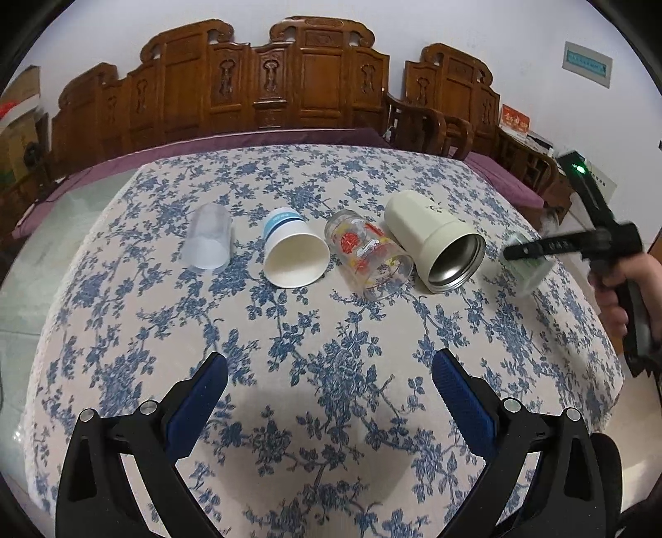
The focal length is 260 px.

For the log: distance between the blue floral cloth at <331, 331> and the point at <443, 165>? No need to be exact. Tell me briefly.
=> Roughly 25 inches.
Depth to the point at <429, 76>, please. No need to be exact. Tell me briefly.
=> Roughly 39 inches.
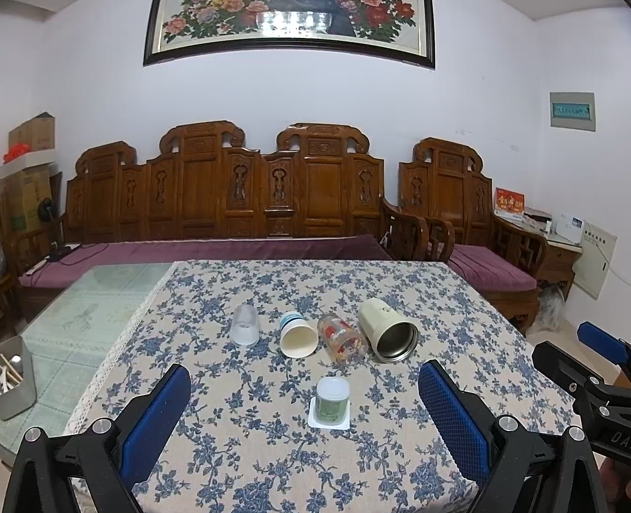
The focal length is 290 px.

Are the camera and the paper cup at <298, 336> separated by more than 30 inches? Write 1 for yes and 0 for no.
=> 0
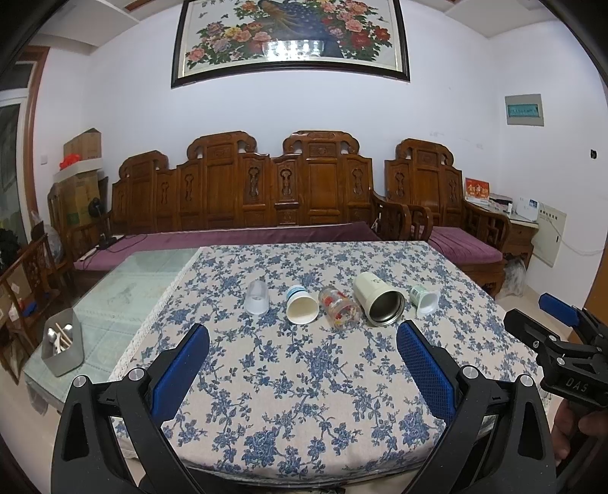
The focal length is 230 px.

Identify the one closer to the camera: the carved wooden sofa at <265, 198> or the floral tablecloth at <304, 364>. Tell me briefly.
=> The floral tablecloth is nearer the lens.
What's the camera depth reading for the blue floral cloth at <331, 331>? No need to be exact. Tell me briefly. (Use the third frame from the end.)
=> I'd estimate 10 inches.
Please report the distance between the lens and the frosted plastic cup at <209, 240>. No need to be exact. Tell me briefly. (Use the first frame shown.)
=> It's about 11 inches away.
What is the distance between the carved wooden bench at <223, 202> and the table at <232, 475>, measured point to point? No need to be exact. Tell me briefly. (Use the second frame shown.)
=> Looks like 57 inches.
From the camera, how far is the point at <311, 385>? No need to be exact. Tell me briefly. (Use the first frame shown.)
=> It's roughly 8 inches from the lens.
